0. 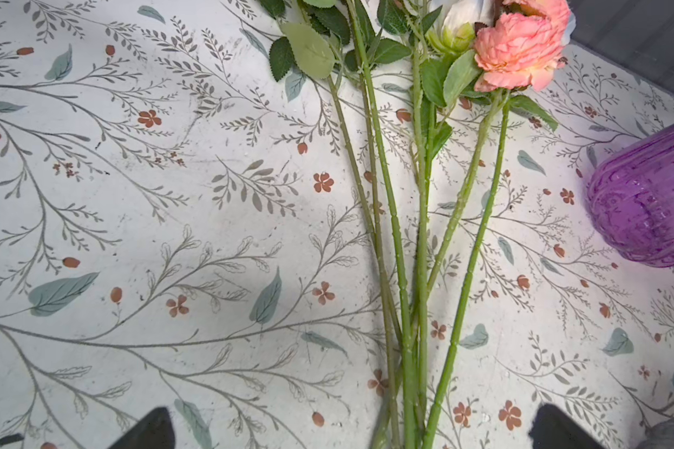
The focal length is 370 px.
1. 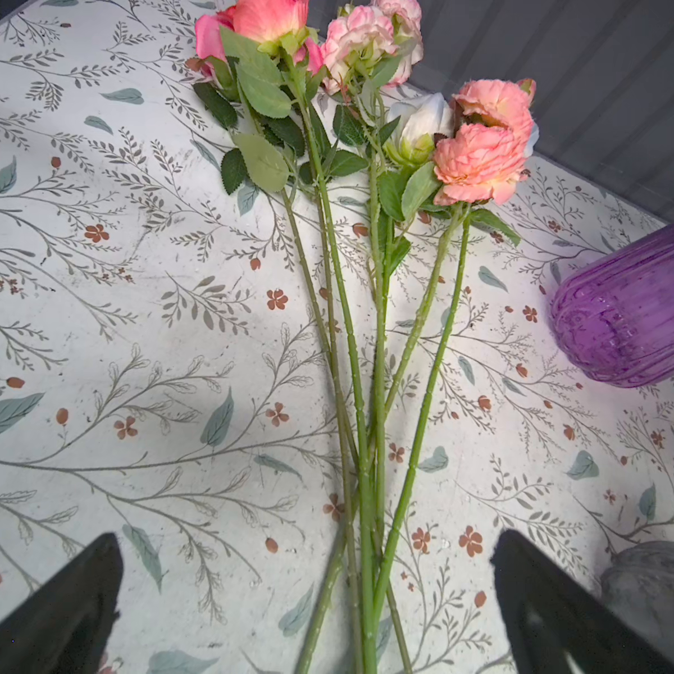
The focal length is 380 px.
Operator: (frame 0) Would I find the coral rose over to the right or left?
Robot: right
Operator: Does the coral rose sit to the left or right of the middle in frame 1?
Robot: right
